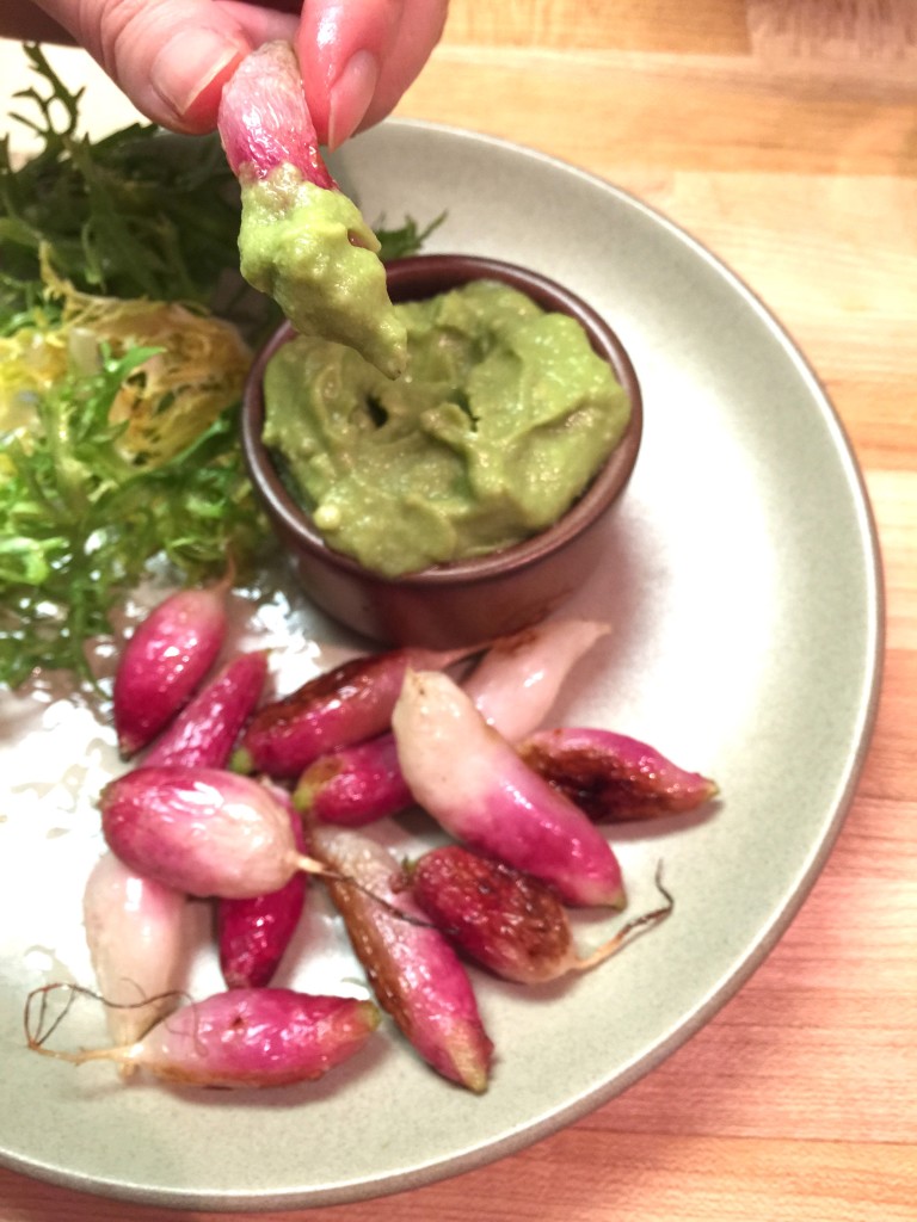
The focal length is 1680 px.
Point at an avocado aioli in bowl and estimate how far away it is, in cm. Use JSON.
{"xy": [447, 430], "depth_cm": 31.9}
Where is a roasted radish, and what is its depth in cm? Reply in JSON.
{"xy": [405, 960], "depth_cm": 30.4}
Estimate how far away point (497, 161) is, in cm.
41.0
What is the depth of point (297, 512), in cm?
32.7
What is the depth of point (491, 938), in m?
0.30
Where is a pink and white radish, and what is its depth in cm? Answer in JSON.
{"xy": [237, 1038], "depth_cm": 29.5}
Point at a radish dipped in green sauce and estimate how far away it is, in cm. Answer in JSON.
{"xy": [302, 215], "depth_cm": 27.0}
